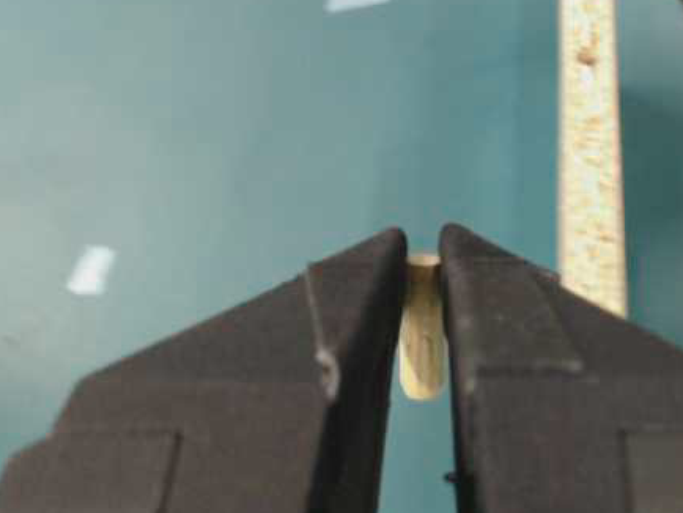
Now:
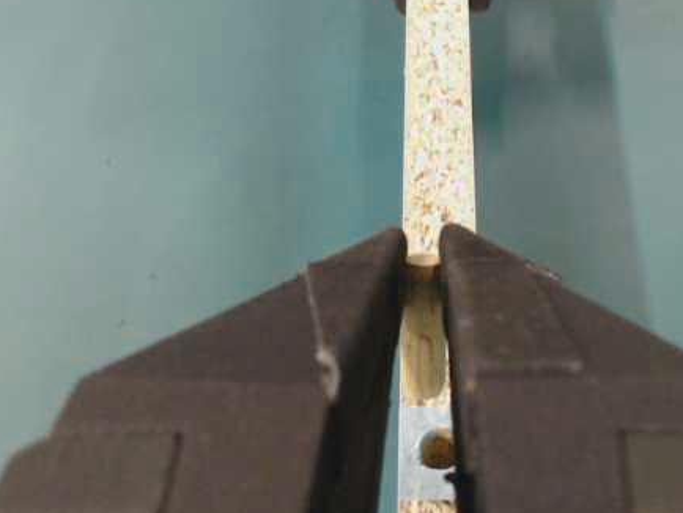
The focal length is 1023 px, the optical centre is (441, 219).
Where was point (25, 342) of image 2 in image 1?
hidden
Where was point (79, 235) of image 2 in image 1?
hidden
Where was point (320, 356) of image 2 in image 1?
on the gripper
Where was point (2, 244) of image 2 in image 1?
hidden
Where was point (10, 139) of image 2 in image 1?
[221, 233]
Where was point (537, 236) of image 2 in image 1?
out of view
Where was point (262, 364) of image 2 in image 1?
on the gripper
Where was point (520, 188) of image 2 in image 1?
[670, 293]
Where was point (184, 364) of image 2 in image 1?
on the gripper
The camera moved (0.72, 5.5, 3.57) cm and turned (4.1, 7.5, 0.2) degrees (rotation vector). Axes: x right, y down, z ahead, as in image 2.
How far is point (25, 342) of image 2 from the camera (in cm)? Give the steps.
Match in image 1: hidden, so can't triangulate
Estimated depth ≈ 26.4 cm
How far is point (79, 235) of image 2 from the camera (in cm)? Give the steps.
Match in image 1: hidden, so can't triangulate
Estimated depth ≈ 28.6 cm
